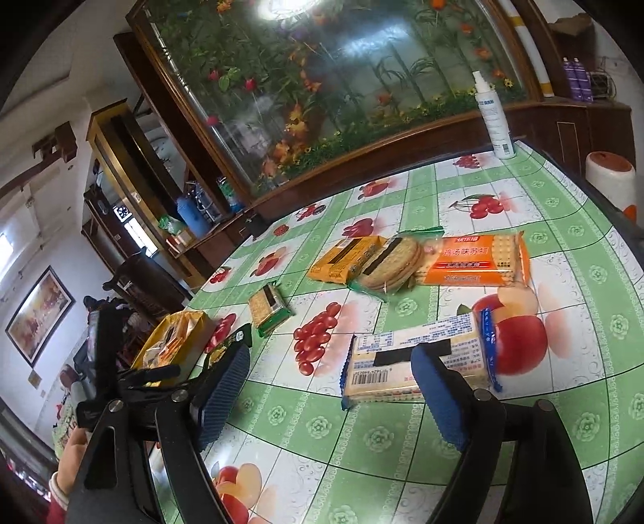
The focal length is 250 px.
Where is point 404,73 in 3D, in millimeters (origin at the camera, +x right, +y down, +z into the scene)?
(359, -962, 830)

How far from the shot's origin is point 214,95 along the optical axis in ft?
3.600

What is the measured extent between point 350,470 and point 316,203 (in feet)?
1.943

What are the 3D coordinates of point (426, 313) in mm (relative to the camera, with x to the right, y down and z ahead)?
(88, 32, 209)

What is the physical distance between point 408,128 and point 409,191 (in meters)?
0.812

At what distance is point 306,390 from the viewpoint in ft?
0.685

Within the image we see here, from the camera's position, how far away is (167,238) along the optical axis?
186.8 cm

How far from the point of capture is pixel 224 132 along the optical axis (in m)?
1.273

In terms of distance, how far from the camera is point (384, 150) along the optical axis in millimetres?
1058

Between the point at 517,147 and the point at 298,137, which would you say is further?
the point at 298,137

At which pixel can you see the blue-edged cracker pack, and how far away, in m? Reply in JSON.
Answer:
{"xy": [383, 375], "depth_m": 0.164}

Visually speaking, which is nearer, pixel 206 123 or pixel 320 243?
pixel 320 243

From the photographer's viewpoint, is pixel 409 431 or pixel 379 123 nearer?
pixel 409 431

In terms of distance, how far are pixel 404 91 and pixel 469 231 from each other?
1.064 metres

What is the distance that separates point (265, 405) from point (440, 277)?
208 millimetres

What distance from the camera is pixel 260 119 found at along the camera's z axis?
1.164m

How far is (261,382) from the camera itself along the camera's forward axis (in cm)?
24.6

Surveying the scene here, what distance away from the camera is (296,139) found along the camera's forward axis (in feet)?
3.886
